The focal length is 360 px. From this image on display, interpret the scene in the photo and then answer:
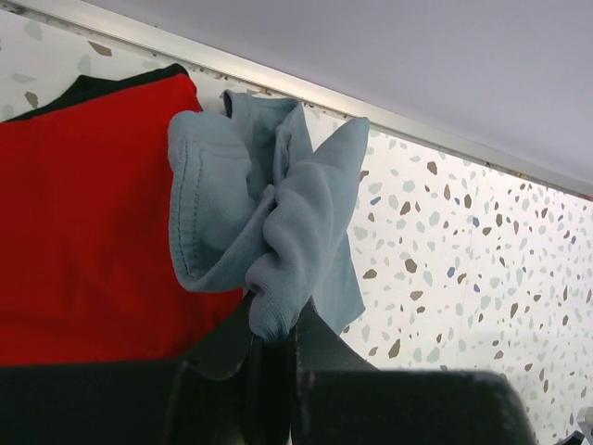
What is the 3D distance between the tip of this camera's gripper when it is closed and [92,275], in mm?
179

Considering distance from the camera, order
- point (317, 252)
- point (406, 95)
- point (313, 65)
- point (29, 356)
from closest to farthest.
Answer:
point (317, 252), point (29, 356), point (313, 65), point (406, 95)

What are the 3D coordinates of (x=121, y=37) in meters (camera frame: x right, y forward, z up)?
(-0.154, 0.305, 0.160)

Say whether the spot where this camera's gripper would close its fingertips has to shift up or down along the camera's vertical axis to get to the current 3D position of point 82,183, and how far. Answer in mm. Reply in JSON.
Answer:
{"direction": "up", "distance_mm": 55}

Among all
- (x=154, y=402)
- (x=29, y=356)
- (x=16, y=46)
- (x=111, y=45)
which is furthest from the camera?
(x=111, y=45)

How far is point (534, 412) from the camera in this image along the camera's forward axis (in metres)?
0.560

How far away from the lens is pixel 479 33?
0.884 feet

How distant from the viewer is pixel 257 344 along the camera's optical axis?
82mm

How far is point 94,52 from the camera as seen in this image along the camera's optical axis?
0.292 meters

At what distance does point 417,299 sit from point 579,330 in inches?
15.08

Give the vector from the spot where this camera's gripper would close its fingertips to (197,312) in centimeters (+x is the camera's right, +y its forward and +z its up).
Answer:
(-7.5, 13.7, -4.5)

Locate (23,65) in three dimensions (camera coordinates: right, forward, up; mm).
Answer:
(-211, 271, 121)

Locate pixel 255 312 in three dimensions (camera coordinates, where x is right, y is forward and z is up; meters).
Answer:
(-0.013, 0.102, -0.025)

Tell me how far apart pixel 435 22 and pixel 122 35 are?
0.255 metres

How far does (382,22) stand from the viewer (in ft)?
0.895

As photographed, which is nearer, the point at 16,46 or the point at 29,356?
the point at 29,356

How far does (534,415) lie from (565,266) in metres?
0.244

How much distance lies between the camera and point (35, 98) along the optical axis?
0.895 feet

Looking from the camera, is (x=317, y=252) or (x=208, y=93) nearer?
(x=317, y=252)

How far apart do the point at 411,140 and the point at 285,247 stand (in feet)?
1.195

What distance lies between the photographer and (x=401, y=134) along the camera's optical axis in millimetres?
442

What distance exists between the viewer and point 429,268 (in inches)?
17.99

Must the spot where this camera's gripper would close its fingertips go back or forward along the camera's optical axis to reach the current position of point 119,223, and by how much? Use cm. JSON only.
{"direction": "forward", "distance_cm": 11.5}

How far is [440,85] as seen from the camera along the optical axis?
358 mm

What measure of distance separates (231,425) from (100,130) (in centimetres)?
26.6

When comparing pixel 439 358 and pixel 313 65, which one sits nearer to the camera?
pixel 313 65

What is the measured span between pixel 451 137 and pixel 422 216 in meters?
0.120
